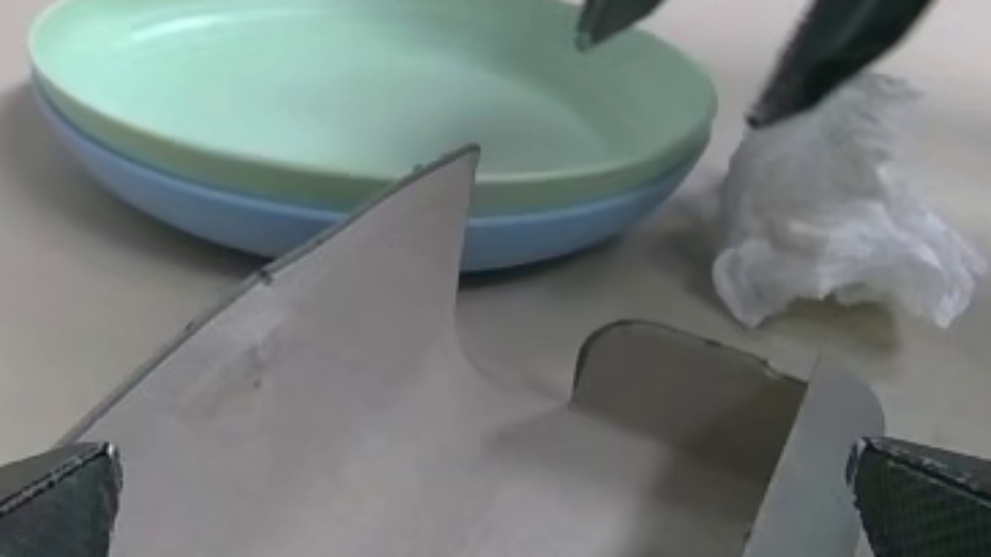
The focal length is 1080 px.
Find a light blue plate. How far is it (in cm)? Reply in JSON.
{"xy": [263, 227], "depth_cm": 24.5}
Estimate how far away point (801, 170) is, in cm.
25.4
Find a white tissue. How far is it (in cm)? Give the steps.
Location: (820, 217)
Opposite edges: (714, 277), (914, 196)
Size in pixels = sqrt((914 - 714)^2 + (277 - 196)^2) = 216 px
True size: about 4.9 cm
Depth = focal length * true size / size in pixels = 1080 * 4.9 / 216 = 24.5 cm
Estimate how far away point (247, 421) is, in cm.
16.8
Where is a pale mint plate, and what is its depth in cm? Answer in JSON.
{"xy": [268, 80], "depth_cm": 34.8}
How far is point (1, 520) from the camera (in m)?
0.077
